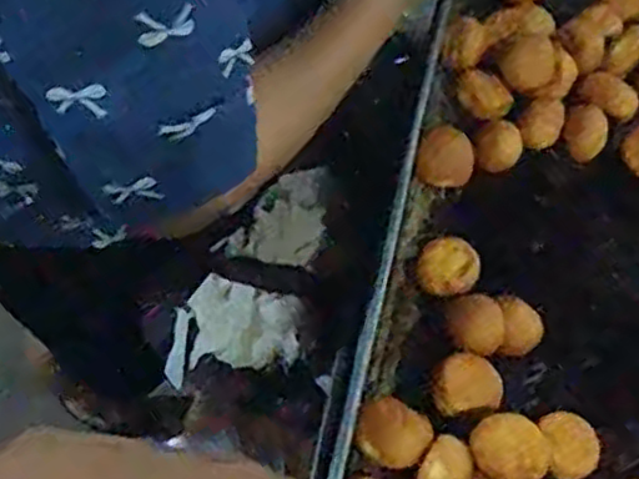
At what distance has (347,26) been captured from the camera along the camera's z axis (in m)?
0.643

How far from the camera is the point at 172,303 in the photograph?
0.750 meters

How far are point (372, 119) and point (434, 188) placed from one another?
0.139 meters

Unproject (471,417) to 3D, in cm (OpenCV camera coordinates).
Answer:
(11.1, 13.3, 61.9)

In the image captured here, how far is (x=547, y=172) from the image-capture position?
772 millimetres

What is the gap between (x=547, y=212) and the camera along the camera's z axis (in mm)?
767

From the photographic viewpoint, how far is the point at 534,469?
0.587 m

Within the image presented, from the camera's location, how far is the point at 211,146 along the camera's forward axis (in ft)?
1.777

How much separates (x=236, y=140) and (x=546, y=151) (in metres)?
0.341

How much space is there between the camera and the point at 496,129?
75.5cm

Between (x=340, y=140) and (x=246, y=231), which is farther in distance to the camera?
(x=340, y=140)

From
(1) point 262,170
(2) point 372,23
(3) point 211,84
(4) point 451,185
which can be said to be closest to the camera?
(3) point 211,84

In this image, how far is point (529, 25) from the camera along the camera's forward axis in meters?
0.781

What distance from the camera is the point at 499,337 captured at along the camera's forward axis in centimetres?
64.5

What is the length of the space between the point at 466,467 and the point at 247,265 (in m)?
0.259

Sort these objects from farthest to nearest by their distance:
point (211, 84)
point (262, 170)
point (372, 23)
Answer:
point (372, 23) → point (262, 170) → point (211, 84)

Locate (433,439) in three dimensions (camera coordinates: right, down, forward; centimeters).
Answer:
(8.0, 14.3, 58.8)

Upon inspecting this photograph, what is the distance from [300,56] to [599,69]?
1.069ft

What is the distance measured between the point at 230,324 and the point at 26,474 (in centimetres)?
38.3

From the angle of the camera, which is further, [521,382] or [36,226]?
[36,226]

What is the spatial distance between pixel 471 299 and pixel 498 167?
151 millimetres

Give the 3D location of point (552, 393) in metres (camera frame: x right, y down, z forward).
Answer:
(0.180, 0.121, 0.660)
